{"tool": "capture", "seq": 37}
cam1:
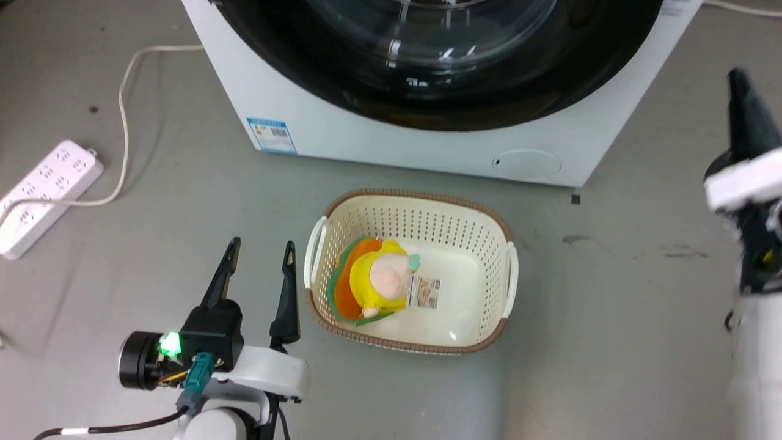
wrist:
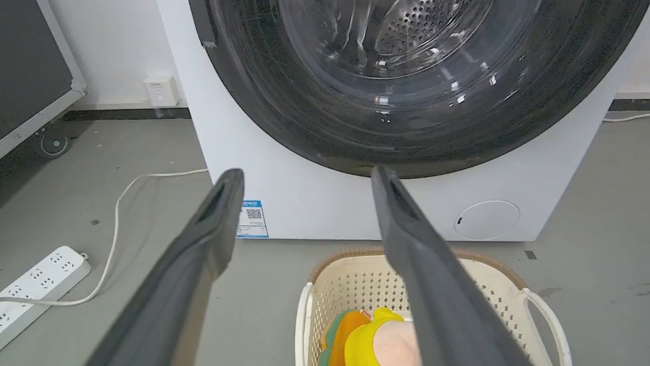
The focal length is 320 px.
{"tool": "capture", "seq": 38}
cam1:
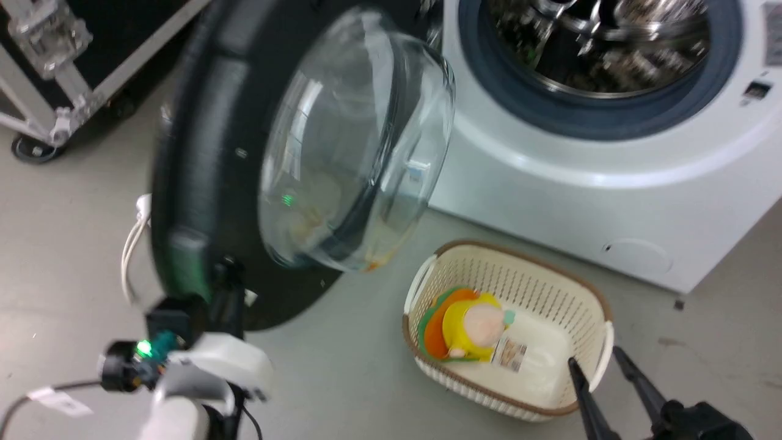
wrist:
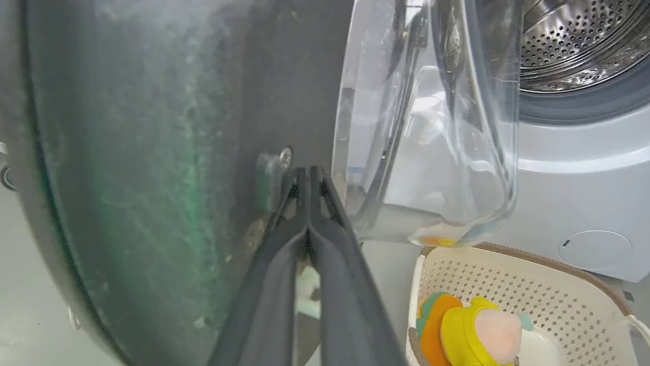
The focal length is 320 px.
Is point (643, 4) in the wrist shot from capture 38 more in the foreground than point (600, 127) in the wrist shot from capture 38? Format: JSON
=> {"value": false}
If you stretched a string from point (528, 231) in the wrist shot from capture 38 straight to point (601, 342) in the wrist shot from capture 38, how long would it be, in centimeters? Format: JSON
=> {"value_cm": 20.0}
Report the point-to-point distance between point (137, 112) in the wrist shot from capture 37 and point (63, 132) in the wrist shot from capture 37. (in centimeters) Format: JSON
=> {"value_cm": 23.2}
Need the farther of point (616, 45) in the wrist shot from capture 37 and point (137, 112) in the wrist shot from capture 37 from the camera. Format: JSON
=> {"value": "point (137, 112) in the wrist shot from capture 37"}
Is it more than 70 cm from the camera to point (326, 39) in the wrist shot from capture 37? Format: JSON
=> {"value": false}
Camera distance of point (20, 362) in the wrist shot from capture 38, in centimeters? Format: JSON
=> {"value_cm": 51.8}
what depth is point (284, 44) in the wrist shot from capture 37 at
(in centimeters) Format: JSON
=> {"value_cm": 40.0}
